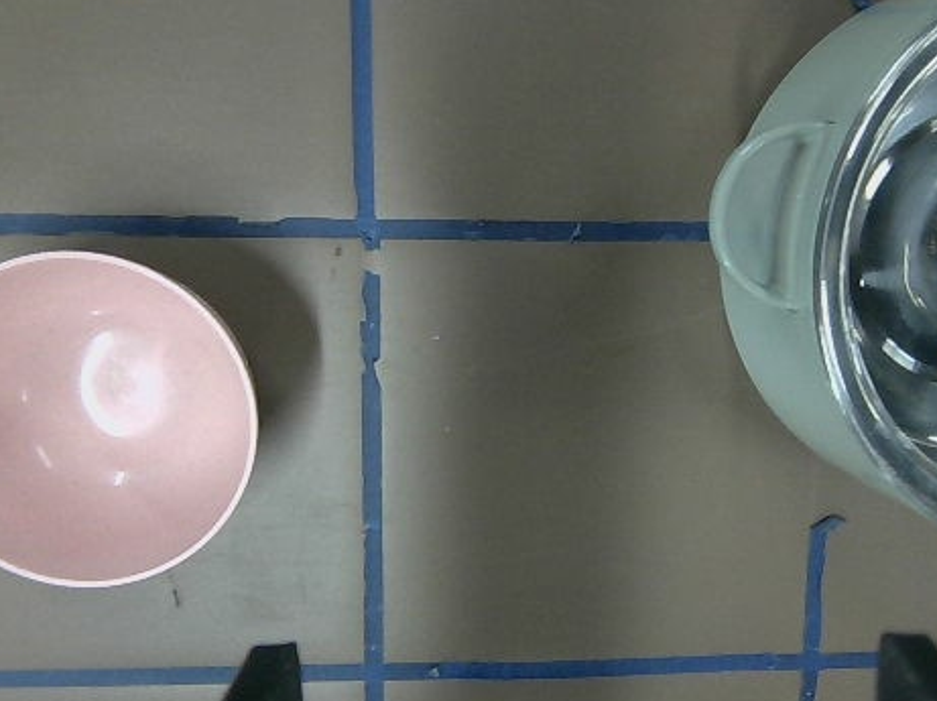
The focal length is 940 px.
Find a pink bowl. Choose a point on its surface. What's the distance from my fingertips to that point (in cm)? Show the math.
Where the fingertips would meet: pixel (582, 665), depth ~ 16.0 cm
Pink bowl: pixel (78, 401), depth ~ 47.2 cm
Forward = object depth - fingertip depth = 47.2 - 16.0 = 31.2 cm
Right of the fingertips ~ -23.0 cm
Down from the fingertips ~ -1.9 cm
Total distance = sqrt(forward**2 + right**2 + down**2) = sqrt(31.2**2 + (-23.0)**2 + (-1.9)**2) = 38.8 cm
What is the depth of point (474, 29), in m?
0.471
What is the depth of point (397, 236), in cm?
48.4
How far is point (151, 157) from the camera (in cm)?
47.9
